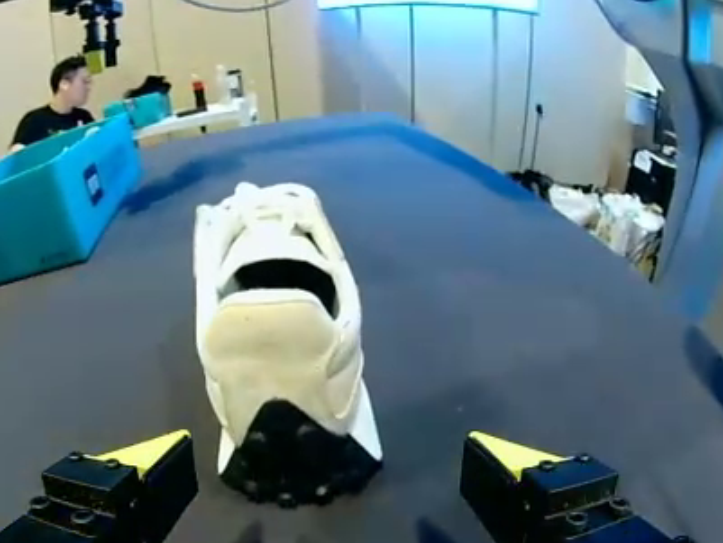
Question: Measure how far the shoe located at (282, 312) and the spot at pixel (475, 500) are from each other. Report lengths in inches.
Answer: Approximately 3.6 in.

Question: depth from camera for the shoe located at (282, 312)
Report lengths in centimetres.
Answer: Estimated at 13.2 cm.

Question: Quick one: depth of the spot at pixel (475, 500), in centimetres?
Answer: I'd say 9.6 cm.

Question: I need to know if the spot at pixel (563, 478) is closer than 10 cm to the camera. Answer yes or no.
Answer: Yes.

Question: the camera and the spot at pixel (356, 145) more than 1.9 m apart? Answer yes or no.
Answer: No.

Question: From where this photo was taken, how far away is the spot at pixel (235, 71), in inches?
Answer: Looks like 70.0 in.

